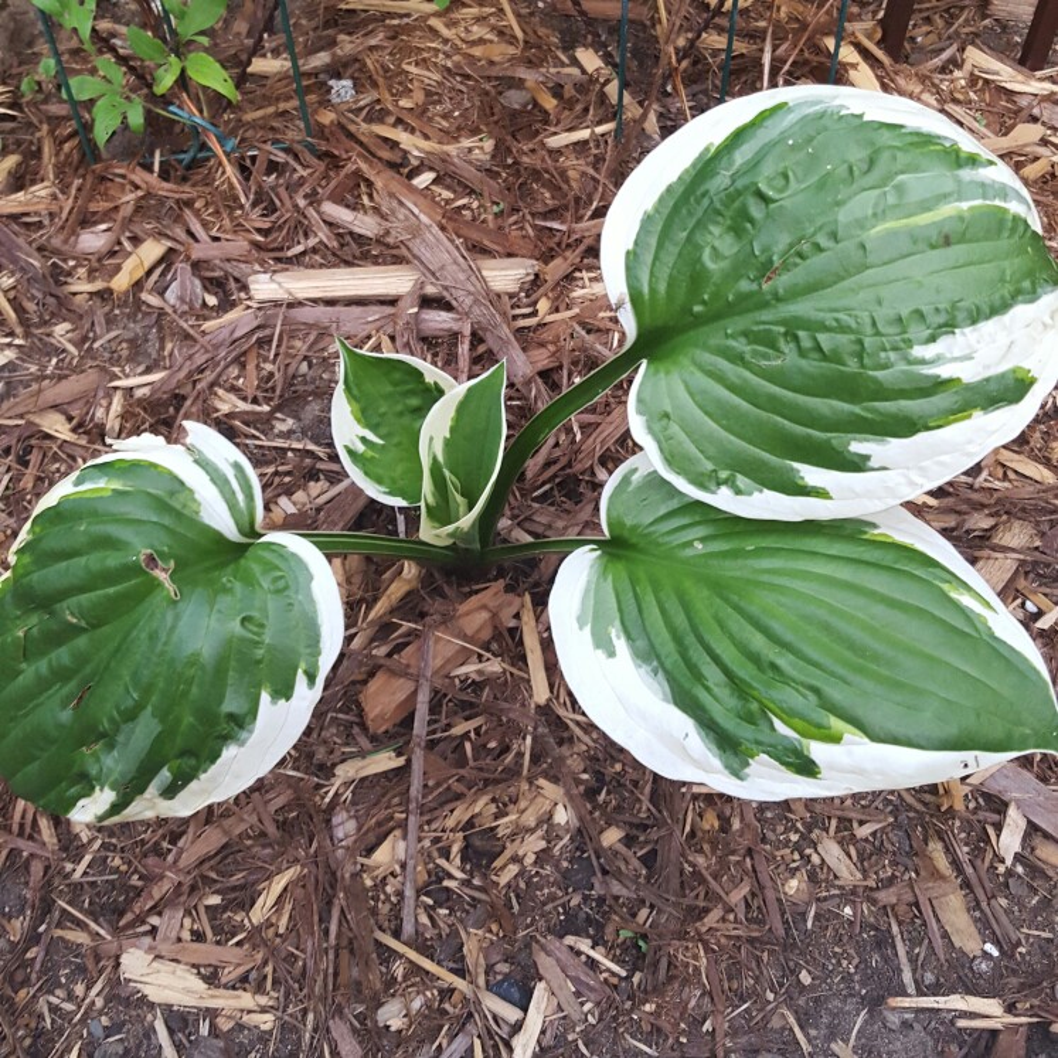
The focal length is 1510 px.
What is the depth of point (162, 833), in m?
0.58
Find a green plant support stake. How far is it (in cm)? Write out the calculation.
Pixel: (65, 87)
Endpoints: (38, 7), (92, 165)
Size in the image = √((92 − 38)² + (165 − 7)²) = 167 px
True size ≈ 7.6 cm
Depth = focal length × true size ÷ size in the image = 1510 × 7.6 ÷ 167 = 68.7 cm
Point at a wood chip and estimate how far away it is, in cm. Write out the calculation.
Pixel: (377, 281)
Endpoints: (249, 289), (536, 272)
Size in the image = √((536 − 249)² + (289 − 272)²) = 288 px
True size ≈ 13.0 cm
Depth = focal length × true size ÷ size in the image = 1510 × 13.0 ÷ 288 = 68.2 cm
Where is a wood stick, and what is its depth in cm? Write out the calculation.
Pixel: (415, 786)
Endpoints: (404, 942), (427, 628)
Size in the image = √((427 − 404)² + (942 − 628)²) = 315 px
True size ≈ 12.2 cm
Depth = focal length × true size ÷ size in the image = 1510 × 12.2 ÷ 315 = 58.5 cm
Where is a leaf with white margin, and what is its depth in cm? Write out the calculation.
Pixel: (462, 458)
Endpoints: (441, 545), (500, 361)
Size in the image = √((500 − 441)² + (545 − 361)²) = 193 px
True size ≈ 7.1 cm
Depth = focal length × true size ÷ size in the image = 1510 × 7.1 ÷ 193 = 55.5 cm
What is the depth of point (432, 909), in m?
0.57
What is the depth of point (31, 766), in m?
0.50
